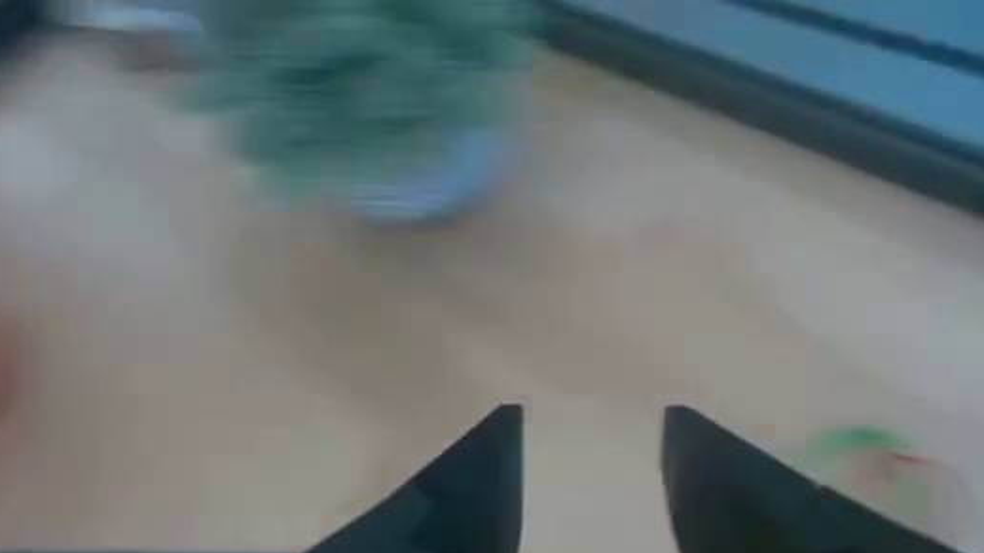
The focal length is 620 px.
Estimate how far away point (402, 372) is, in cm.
28.4
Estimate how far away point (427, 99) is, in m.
0.24
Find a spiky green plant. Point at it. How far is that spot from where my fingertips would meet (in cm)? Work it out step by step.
Where the fingertips would meet: pixel (594, 448), depth ≈ 10.9 cm
Spiky green plant: pixel (346, 82), depth ≈ 23.0 cm
Ahead = object depth − fingertip depth = 23.0 − 10.9 = 12.1 cm
Right of the fingertips ≈ -8.1 cm
Down from the fingertips ≈ -11.5 cm
Total distance = √(ahead² + right² + down²) = √(12.1² + (-8.1)² + (-11.5)²) = 18.6 cm
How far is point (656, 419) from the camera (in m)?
0.26
